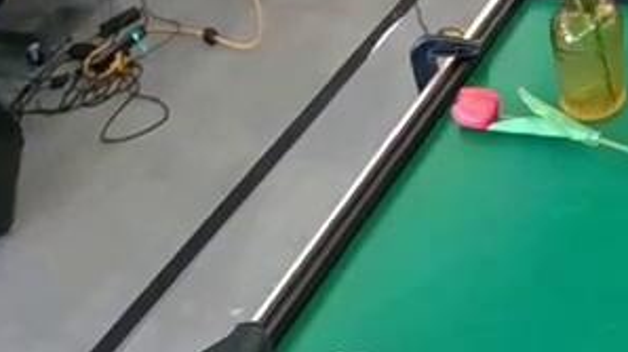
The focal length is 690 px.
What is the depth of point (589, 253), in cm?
55.2
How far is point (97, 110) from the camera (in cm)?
255.9
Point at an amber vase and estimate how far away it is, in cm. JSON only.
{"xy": [586, 24], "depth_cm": 58.3}
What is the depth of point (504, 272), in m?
0.564
